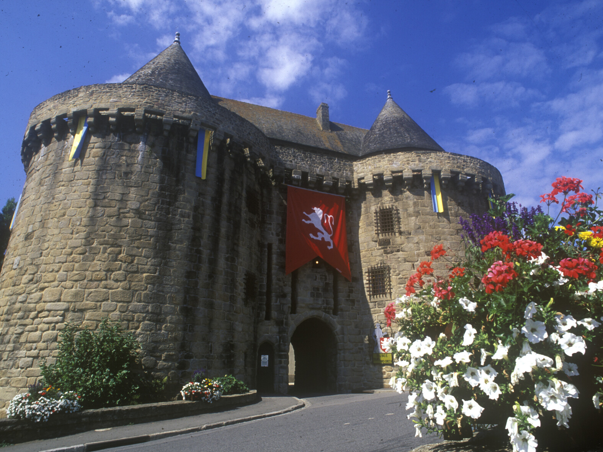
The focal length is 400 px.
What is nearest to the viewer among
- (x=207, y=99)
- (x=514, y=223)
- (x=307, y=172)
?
(x=514, y=223)

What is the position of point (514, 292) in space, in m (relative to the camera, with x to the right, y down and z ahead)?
(1.78, 0.56, 3.27)

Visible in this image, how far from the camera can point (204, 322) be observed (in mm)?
11676

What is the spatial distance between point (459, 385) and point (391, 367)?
12610mm

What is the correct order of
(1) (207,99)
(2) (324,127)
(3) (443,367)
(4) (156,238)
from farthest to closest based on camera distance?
(2) (324,127) → (1) (207,99) → (4) (156,238) → (3) (443,367)

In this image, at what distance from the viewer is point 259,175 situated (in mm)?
15963

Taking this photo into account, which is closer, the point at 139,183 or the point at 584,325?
the point at 584,325

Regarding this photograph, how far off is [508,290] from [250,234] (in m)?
11.9

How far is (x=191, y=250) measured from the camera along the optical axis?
12.0 meters

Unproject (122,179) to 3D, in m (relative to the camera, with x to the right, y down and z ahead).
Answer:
(-5.26, -1.37, 11.88)

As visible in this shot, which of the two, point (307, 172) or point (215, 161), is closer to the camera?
point (215, 161)

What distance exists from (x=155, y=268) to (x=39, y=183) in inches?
194

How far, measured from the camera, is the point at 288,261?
1546cm

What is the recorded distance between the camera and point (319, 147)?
19.5 metres

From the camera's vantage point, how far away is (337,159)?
18.0 metres

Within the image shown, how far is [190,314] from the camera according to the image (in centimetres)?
1138

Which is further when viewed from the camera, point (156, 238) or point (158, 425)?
point (156, 238)

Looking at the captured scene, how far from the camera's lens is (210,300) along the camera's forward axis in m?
12.0

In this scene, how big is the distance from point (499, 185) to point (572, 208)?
49.7 ft

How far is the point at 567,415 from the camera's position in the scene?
2.78 meters

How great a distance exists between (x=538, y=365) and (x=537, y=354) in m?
0.08

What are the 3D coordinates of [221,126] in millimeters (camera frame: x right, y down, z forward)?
(-2745, -3423, 13697)

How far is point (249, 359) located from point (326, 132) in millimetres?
12942
